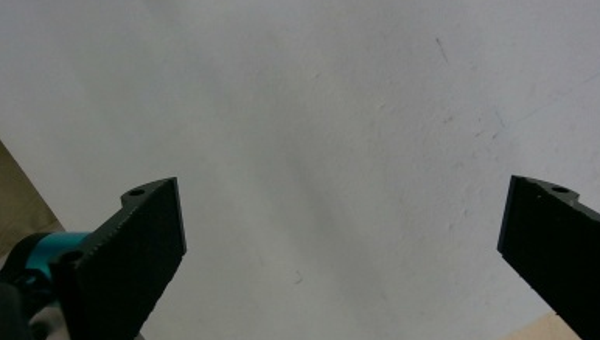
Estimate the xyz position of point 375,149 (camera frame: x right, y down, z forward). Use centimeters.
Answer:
(4.3, -1.2, 19.4)

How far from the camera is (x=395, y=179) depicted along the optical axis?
0.196 metres

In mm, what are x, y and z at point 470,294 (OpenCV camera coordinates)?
(106, 77, 208)

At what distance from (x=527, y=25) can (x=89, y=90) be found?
0.246 m

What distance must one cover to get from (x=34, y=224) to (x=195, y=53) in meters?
0.140

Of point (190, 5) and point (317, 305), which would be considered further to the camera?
point (317, 305)

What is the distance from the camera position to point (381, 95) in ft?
0.623

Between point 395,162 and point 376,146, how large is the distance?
0.014m

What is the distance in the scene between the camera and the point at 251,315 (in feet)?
0.672

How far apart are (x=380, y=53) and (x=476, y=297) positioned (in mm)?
160

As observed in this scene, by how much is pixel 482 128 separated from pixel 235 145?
0.469 ft

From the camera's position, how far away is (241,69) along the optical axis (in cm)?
18.5

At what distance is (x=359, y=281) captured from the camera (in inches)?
8.03

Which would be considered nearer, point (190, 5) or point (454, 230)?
point (190, 5)

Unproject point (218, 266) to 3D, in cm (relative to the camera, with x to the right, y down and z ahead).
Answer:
(-4.8, 5.7, 20.0)

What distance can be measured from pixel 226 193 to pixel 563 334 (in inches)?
9.16

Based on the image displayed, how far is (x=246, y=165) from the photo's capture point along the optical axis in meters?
0.193

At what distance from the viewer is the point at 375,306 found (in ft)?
0.678

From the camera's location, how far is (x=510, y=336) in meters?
0.213

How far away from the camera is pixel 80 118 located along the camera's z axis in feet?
0.610
